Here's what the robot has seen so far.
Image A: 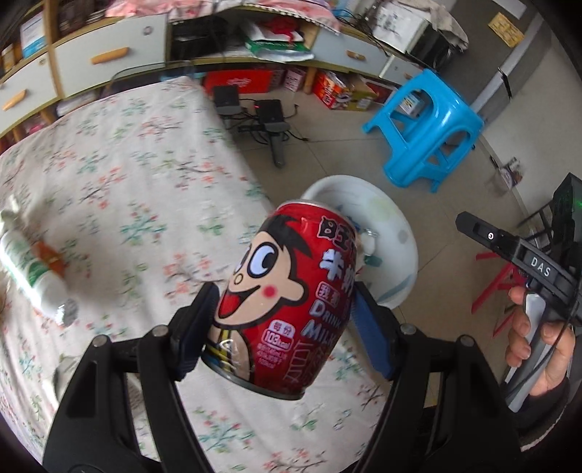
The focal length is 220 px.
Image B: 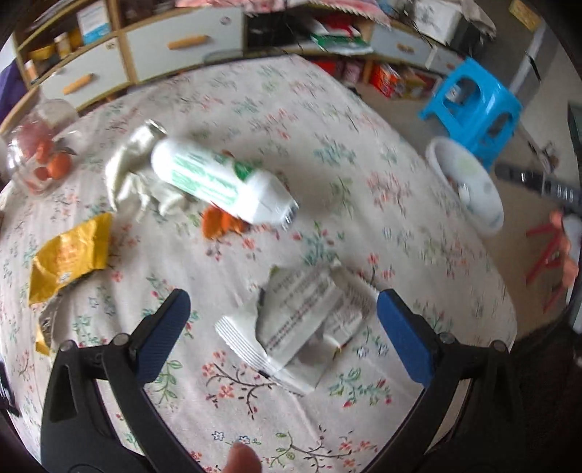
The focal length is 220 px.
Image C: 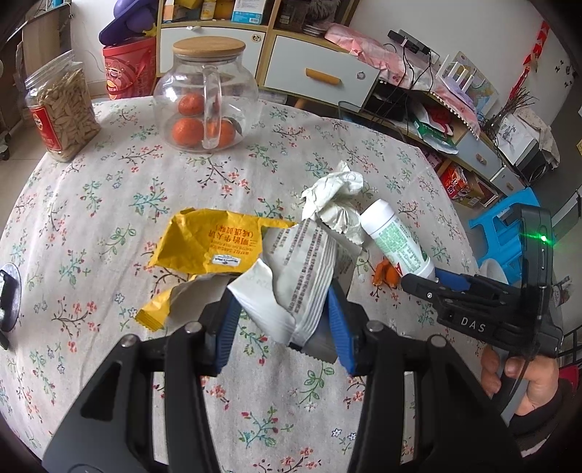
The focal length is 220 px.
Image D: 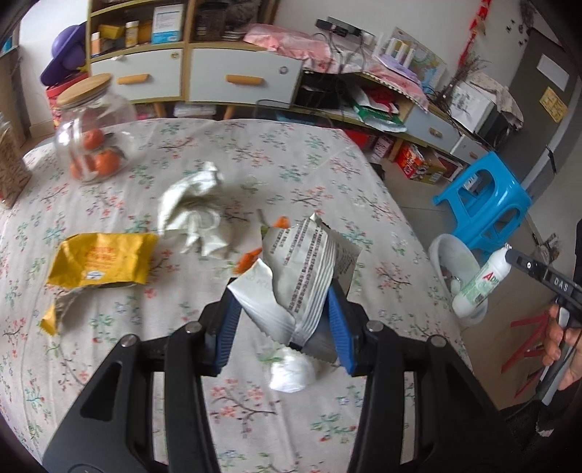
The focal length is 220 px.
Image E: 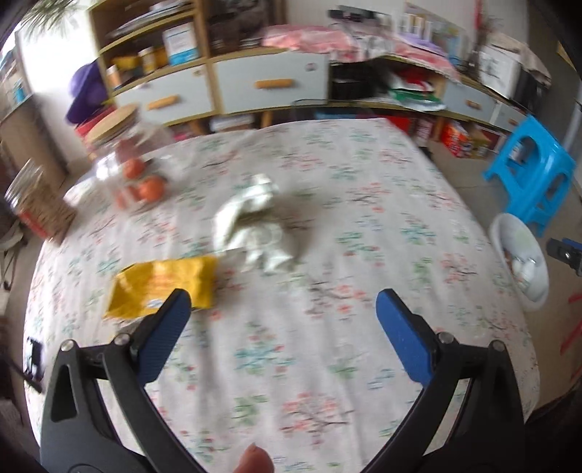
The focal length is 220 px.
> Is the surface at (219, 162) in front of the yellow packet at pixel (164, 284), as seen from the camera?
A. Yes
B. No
B
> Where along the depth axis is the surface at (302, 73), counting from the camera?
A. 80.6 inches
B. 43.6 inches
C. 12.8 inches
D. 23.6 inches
D
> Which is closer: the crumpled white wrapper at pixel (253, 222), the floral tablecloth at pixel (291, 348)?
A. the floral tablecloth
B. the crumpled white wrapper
A
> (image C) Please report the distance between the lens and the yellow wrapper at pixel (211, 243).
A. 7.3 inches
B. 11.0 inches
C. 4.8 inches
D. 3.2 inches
A
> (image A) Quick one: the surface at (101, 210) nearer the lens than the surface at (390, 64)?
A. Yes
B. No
A
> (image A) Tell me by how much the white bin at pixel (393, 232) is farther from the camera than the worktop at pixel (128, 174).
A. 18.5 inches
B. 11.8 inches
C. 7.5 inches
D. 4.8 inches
D
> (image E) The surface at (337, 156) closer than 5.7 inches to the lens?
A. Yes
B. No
B
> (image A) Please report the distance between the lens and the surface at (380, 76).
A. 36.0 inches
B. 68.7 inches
A
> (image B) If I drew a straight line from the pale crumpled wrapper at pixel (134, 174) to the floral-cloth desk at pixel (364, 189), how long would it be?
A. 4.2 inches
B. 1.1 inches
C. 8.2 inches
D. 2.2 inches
C
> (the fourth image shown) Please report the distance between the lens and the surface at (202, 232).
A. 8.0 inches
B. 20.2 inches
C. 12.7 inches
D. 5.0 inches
A
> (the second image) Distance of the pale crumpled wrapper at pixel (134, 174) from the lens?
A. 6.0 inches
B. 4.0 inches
A
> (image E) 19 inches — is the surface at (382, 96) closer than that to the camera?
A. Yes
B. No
B
